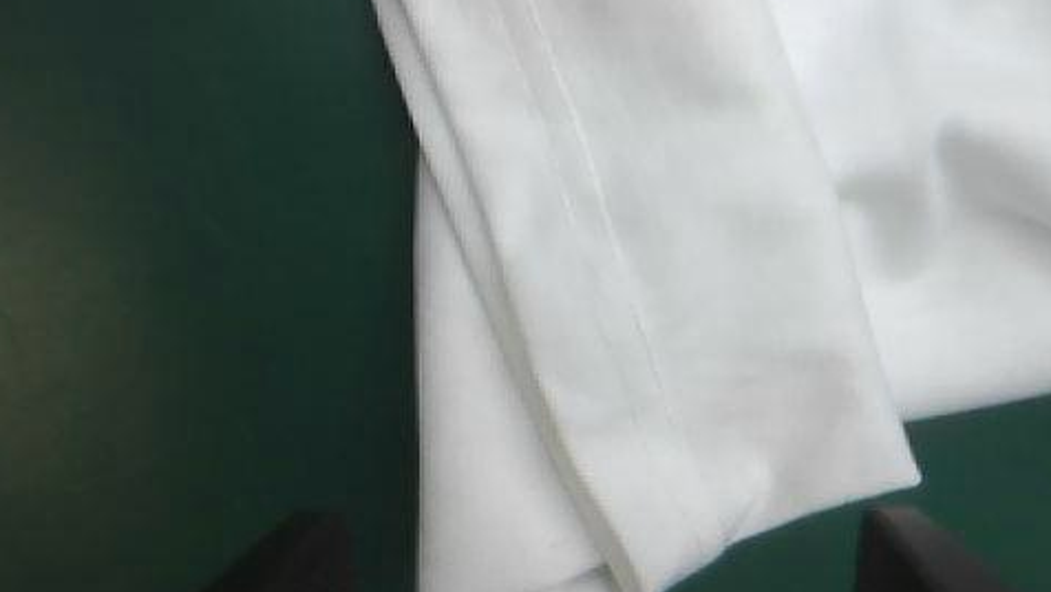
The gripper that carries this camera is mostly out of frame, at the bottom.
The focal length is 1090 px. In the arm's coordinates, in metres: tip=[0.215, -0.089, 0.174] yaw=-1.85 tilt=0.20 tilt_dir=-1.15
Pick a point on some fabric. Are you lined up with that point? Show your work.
Fabric: pixel (829, 131)
Spot straight below the gripper: (540, 374)
Gap right in the image ~ 0.057 m
Gap up in the image ~ 0.040 m
Image right, in the arm's axes = (cos(yaw), sin(yaw)) = (cos(-1.85), sin(-1.85)) = (-0.276, -0.961)
Image up, in the arm's axes = (-sin(yaw), cos(yaw)) = (0.961, -0.276)
Move = gap right * image right + gap up * image up = 0.057 * (-0.276, -0.961) + 0.040 * (0.961, -0.276) = (0.023, -0.066) m
Goal = tip + move = (0.215, -0.089) + (0.023, -0.066) = (0.238, -0.155) m
Distance to move = sqrt(0.023**2 + (-0.066)**2) = 0.070 m
Lined up (within 0.02 m)? 0.070 >= 0.02, so no
